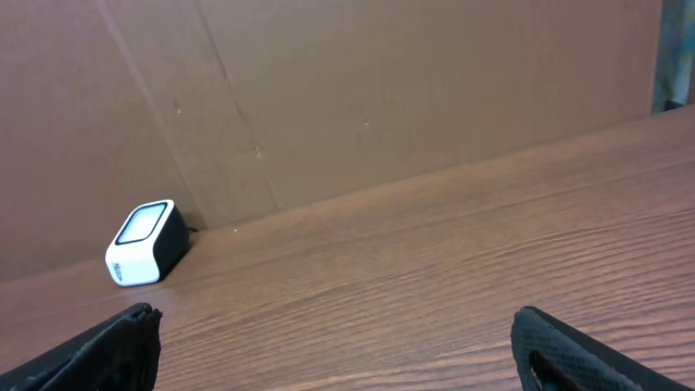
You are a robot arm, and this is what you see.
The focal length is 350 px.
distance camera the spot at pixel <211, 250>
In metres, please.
about 0.586 metres

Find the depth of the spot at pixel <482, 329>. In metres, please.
about 0.300 metres

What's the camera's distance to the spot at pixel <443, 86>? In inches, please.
about 22.2 inches

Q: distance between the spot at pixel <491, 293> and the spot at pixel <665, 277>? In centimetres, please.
about 13.9 centimetres

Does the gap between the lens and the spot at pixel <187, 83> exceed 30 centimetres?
yes

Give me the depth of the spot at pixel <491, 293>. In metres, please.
about 0.333 metres

